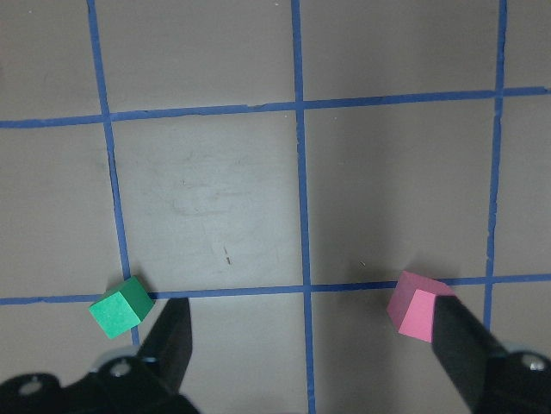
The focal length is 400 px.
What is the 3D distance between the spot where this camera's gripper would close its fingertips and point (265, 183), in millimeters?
358

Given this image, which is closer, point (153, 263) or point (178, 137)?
point (178, 137)

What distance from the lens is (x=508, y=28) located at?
468mm

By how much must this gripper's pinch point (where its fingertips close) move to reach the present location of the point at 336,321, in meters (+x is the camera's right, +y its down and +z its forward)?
(0.061, 0.117, 0.386)

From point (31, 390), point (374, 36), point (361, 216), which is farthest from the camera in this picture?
point (361, 216)

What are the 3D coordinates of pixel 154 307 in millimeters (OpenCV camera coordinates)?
(-173, 138, 546)

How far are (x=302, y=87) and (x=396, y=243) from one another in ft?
0.76

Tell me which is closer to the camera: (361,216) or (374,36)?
(374,36)

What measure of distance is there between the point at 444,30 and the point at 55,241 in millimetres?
552

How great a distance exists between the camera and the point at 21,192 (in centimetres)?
51.7

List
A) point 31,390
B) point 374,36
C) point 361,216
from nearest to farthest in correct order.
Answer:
point 31,390, point 374,36, point 361,216

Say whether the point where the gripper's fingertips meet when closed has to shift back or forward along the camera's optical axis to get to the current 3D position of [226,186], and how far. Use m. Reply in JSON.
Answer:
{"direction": "forward", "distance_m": 0.352}

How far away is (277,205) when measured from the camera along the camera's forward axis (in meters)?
0.51

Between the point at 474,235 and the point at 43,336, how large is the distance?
59.8 cm

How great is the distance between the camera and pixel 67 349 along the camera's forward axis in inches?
22.07

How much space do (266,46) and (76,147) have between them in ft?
0.88

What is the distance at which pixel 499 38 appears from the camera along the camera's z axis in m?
0.47

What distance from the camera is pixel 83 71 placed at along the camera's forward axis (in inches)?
19.10

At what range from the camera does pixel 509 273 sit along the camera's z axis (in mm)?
528

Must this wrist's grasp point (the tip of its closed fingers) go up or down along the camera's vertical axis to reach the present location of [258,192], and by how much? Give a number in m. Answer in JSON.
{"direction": "up", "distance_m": 0.055}

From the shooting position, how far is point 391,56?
1.563 ft

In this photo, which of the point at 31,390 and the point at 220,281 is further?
the point at 220,281

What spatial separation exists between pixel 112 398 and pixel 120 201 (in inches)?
18.28

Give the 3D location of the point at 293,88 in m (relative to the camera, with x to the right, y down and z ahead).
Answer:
(0.013, -0.141, 0.485)

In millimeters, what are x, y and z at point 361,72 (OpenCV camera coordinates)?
(94, -158, 480)

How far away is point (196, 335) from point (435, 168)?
385 mm

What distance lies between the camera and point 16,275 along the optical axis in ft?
1.77
